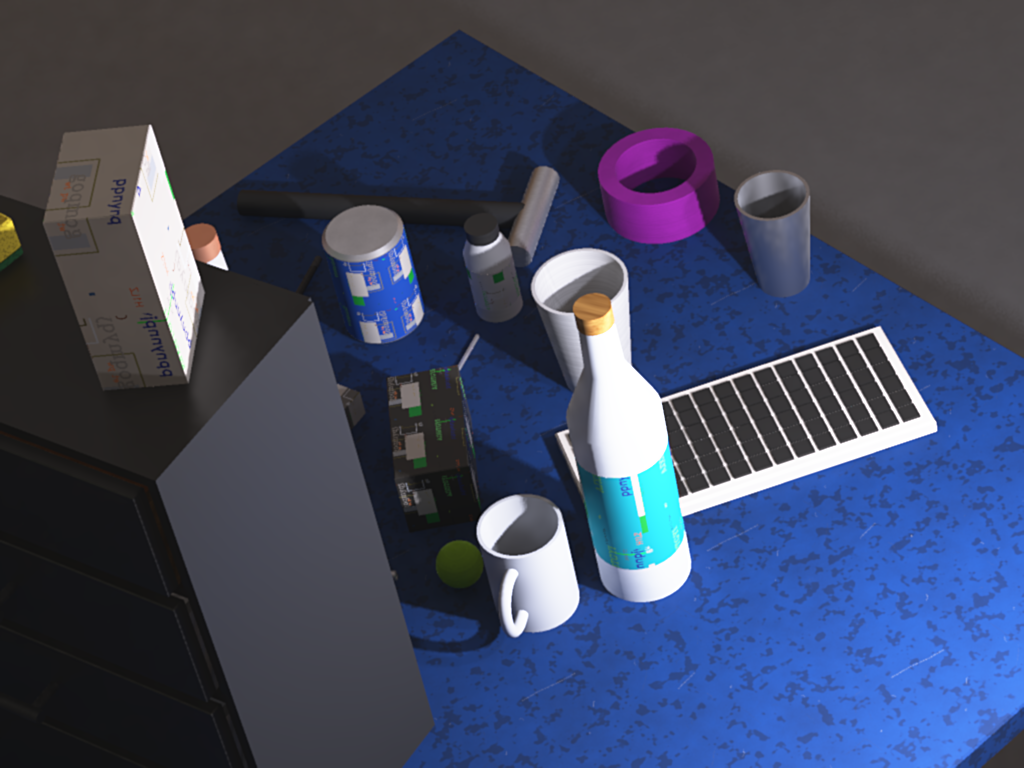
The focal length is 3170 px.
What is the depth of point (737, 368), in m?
2.778
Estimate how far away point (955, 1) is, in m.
4.295
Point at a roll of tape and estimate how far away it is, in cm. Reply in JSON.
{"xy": [665, 207], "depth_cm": 287.9}
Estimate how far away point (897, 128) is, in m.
4.130
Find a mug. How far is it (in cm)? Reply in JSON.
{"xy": [528, 564], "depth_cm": 254.2}
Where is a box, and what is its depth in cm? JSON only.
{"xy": [125, 257], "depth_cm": 210.1}
